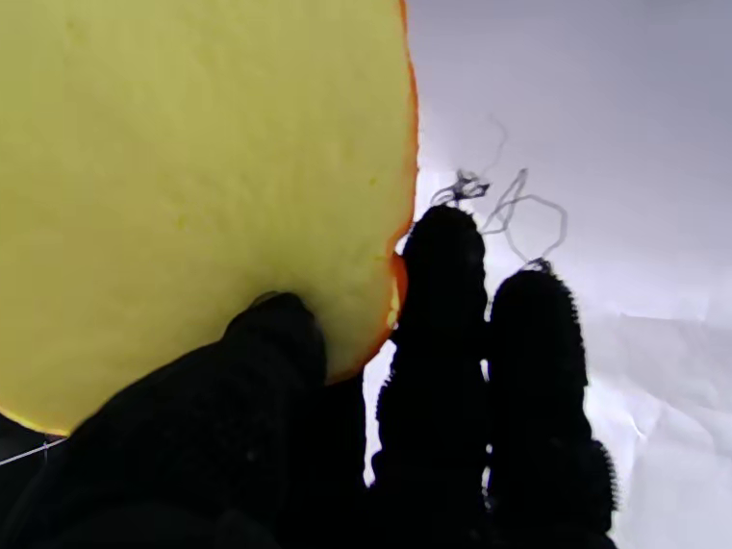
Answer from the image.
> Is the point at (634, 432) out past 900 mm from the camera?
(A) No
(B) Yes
A
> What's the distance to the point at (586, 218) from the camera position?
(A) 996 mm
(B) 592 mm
B
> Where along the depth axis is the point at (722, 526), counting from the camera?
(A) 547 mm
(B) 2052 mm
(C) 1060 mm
A
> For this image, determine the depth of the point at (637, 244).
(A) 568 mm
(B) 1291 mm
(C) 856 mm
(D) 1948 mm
A
